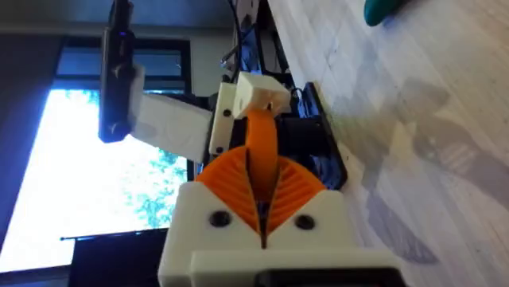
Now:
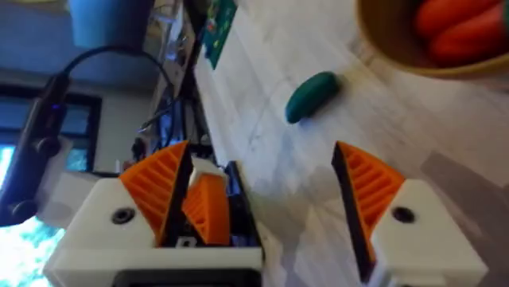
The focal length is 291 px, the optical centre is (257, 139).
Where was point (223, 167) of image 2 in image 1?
[300, 90]
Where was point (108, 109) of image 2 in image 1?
[196, 51]
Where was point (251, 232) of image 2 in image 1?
[331, 151]
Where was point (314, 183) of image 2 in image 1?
[401, 94]
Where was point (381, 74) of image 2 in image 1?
out of view
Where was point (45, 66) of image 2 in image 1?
[138, 17]
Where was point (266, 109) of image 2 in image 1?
[344, 17]
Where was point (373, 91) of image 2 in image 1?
out of view
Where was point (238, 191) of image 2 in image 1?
[317, 112]
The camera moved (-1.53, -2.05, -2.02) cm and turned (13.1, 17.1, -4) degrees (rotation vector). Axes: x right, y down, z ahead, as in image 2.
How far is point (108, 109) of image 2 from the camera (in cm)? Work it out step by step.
Same point in image 1: (196, 51)
Lens distortion: small
Without the rotation = (196, 51) rotated by (-13.1, -17.1, 4) degrees = (106, 107)
Shift in x = 106 - 108 = -2 px, too small to triangulate
Depth by eye ≈ 410.6 cm
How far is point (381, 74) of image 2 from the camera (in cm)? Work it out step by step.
Same point in image 1: out of view, so can't triangulate
Depth by eye ≈ 29.6 cm
